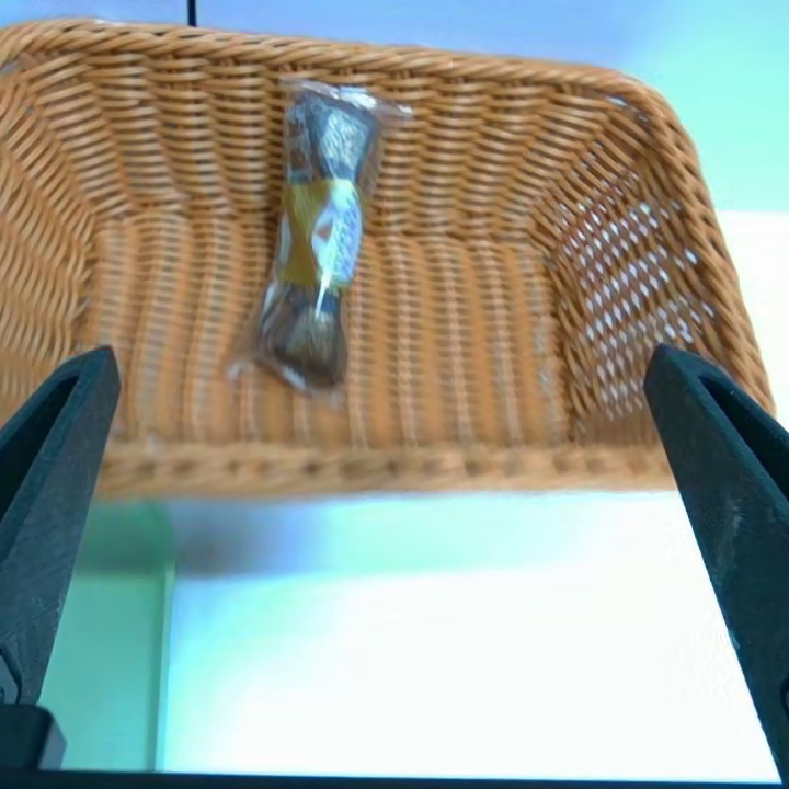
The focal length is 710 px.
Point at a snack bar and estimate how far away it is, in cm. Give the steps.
Location: (318, 241)
Edges: (283, 379), (353, 86)
Span in the image = √((353 − 283)² + (379 − 86)²) = 301 px
Physical span ≈ 12.8 cm
Distance from the camera = focal length × physical span ÷ span in the image = 710 × 12.8 ÷ 301 = 30.2 cm
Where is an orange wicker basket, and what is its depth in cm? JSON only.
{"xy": [49, 220], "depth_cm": 30.6}
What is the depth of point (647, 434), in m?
0.275
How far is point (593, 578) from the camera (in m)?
0.301
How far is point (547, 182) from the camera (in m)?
0.340
